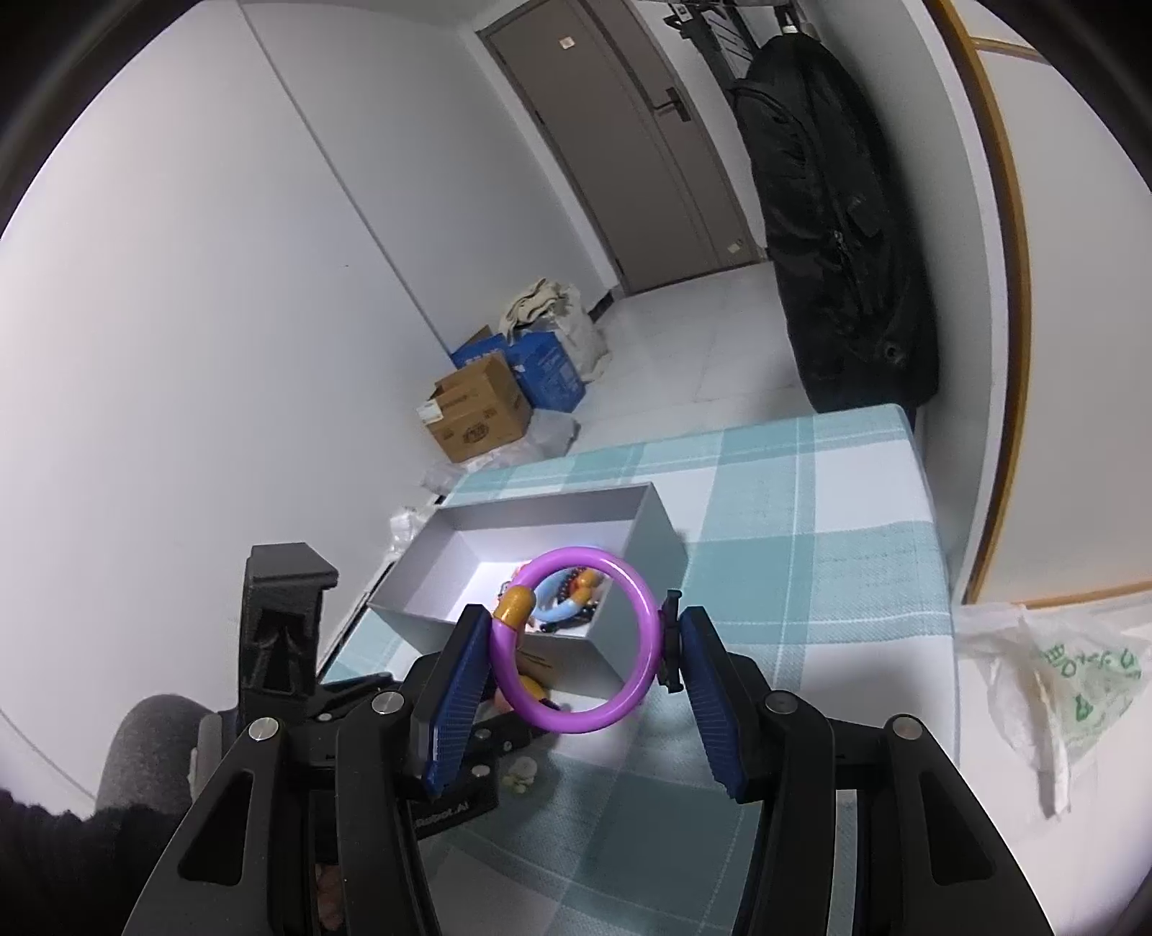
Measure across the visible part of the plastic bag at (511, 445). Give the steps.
True span: about 48.8 cm
Edge pixels: (426, 474), (577, 423)
Span in pixels = sqrt((577 - 426)^2 + (474 - 423)^2) = 159 px
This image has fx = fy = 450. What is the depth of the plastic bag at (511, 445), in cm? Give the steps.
Distance from the camera = focal length * true span / span in pixels = 450 * 48.8 / 159 = 138.1 cm
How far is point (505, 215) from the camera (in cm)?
170.3
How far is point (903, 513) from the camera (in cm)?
20.2
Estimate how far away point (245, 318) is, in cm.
81.7
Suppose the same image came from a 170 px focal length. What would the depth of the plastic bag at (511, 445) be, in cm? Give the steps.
Distance from the camera = focal length * true span / span in pixels = 170 * 48.8 / 159 = 52.2 cm
